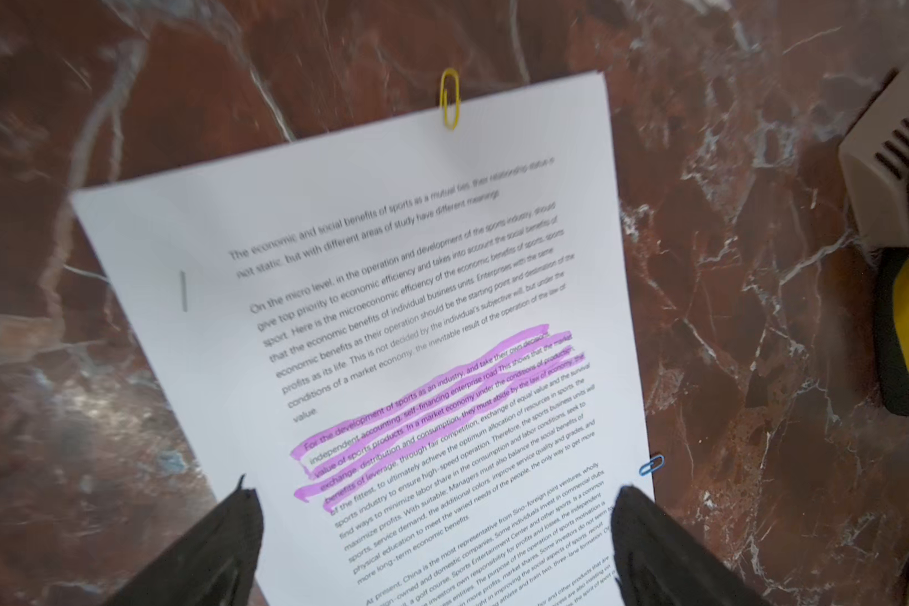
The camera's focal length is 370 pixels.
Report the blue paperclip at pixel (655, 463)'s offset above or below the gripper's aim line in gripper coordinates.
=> The gripper's vertical error to the blue paperclip at pixel (655, 463), expressed in its own frame, is 106 millimetres down.
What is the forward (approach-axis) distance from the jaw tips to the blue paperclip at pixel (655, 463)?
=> 103 millimetres forward.
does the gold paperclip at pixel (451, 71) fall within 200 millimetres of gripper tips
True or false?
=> True.
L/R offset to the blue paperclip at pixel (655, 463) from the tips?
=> Roughly 140 millimetres to the right for the blue paperclip at pixel (655, 463).
